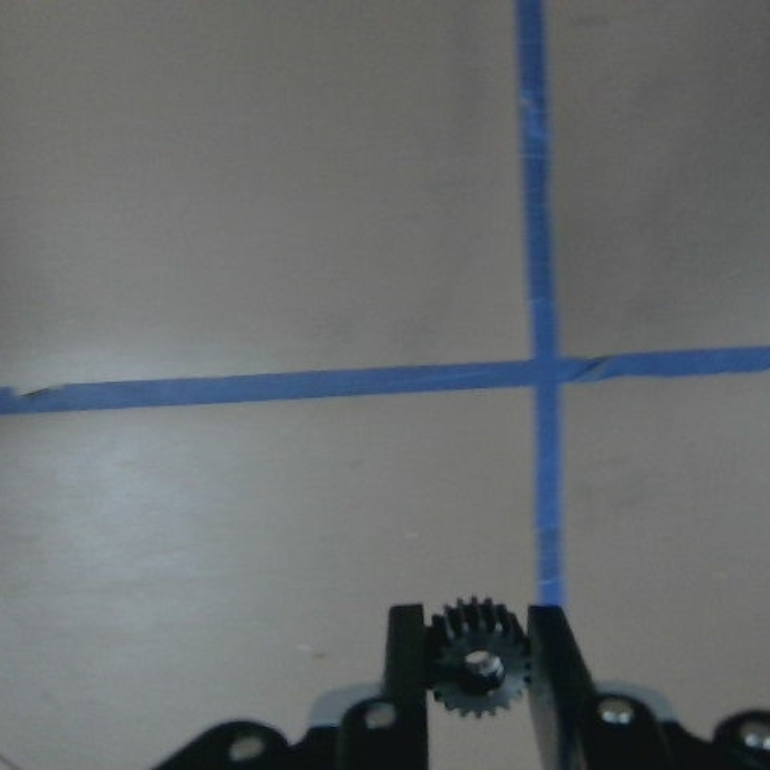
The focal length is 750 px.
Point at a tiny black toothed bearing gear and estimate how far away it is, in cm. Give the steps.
Pixel: (478, 658)
Edge pixels: (478, 602), (478, 716)
Span in pixels = 716 - 602 = 114 px
Physical span ~ 2.2 cm
Depth = focal length * physical span / span in pixels = 750 * 2.2 / 114 = 14.5 cm
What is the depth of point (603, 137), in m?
0.262
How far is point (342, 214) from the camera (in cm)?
26.2
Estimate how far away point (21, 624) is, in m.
0.286
